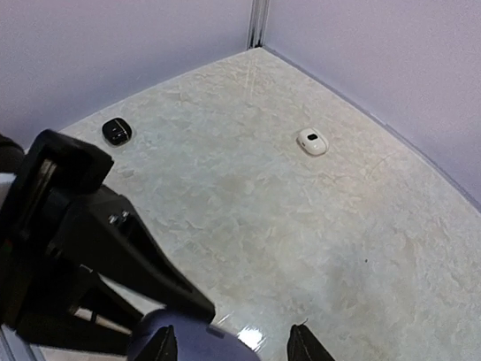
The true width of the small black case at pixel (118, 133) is 4.4 cm.
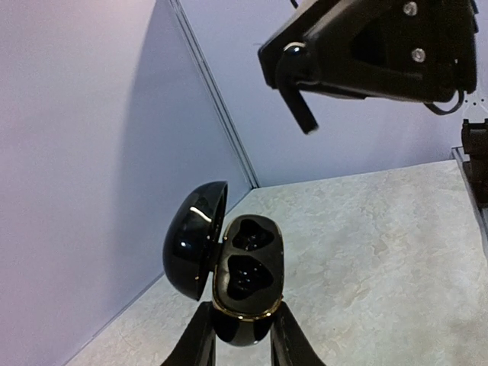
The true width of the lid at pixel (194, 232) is 1.7 cm.
